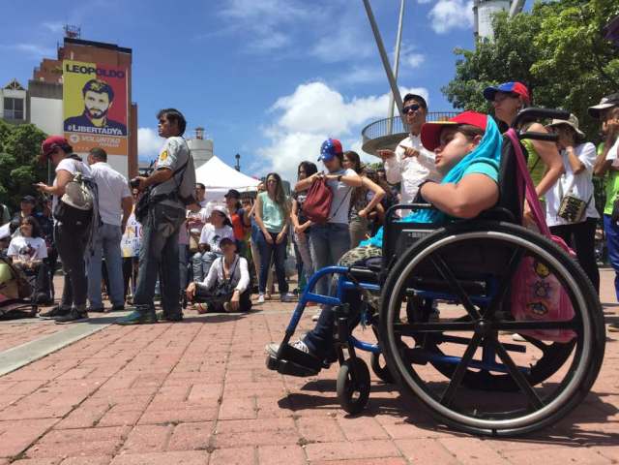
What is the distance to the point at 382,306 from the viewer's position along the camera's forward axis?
80.6 inches

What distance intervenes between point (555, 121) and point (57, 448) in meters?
4.16

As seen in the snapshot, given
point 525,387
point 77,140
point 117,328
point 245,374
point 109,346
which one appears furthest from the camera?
point 77,140

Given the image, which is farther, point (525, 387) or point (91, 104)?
point (91, 104)

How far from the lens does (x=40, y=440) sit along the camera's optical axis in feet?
6.66

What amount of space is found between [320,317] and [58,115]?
6538 cm

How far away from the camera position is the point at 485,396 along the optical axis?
2.53 metres

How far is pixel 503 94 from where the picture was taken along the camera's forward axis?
11.0 ft

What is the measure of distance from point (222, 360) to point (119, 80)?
52.9 meters

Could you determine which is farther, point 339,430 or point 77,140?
point 77,140

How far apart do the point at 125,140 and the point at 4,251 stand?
4410 centimetres

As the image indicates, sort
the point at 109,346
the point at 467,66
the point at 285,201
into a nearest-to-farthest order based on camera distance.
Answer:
the point at 109,346 < the point at 285,201 < the point at 467,66

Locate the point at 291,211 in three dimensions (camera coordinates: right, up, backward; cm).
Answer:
(-25, 29, -737)

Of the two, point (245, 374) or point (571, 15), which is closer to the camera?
point (245, 374)

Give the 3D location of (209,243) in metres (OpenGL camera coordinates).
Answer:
(-1.56, -0.17, -8.14)

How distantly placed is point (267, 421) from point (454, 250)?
1047mm

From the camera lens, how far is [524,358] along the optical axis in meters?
3.32

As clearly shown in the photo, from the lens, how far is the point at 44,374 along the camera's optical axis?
3.09m

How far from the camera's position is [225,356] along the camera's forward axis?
3.56 metres

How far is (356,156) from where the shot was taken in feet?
19.6

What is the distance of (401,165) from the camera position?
4.36 metres

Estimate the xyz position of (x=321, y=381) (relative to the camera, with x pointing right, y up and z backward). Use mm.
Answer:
(66, -816, -2877)

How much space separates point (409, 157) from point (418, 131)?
353 mm
